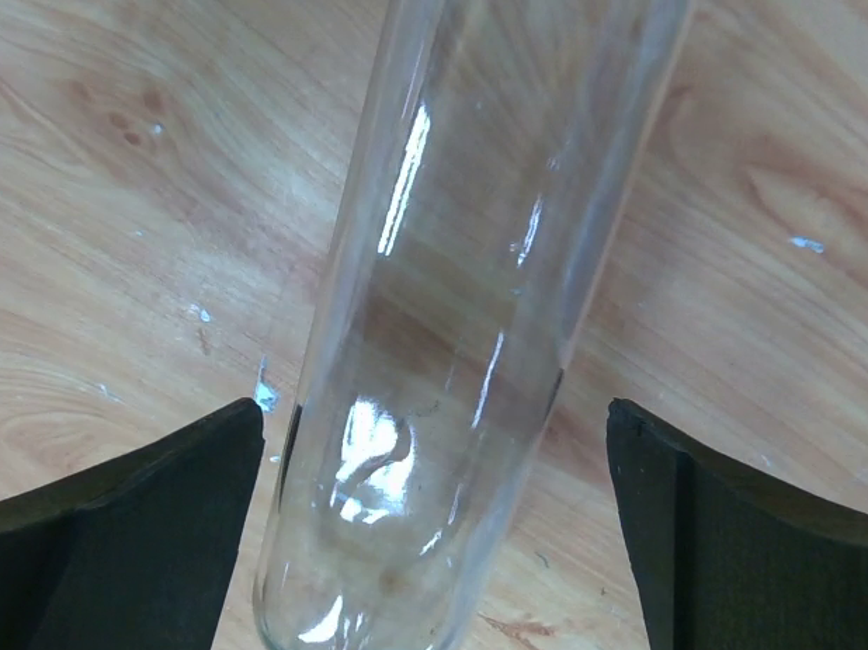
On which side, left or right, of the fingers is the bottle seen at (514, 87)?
It's right for the bottle seen at (514, 87).
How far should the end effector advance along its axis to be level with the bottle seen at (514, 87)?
It's 0.07 metres.
